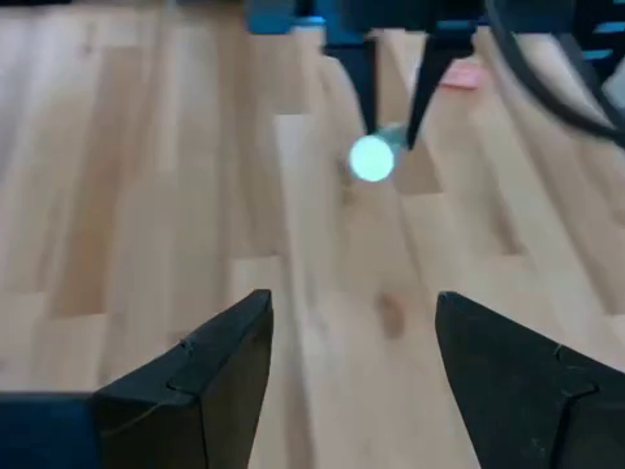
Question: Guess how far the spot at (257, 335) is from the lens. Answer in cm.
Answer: 8.5 cm

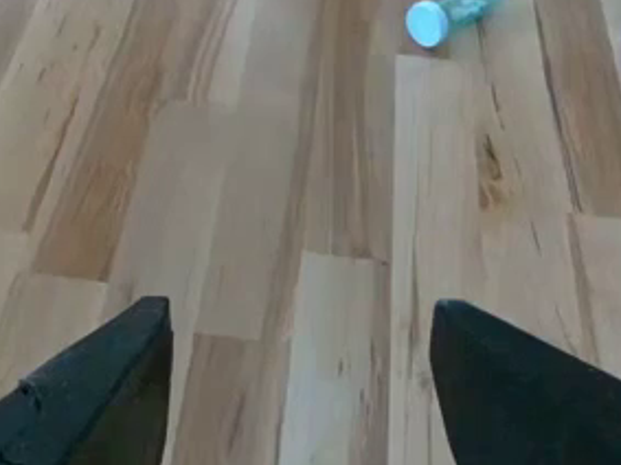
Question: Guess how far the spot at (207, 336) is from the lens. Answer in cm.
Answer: 31.2 cm

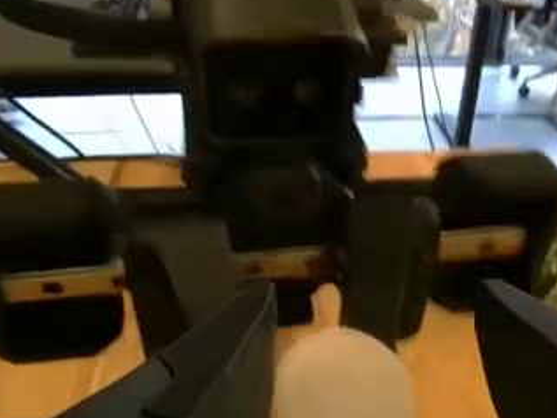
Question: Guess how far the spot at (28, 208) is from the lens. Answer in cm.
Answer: 17.5 cm

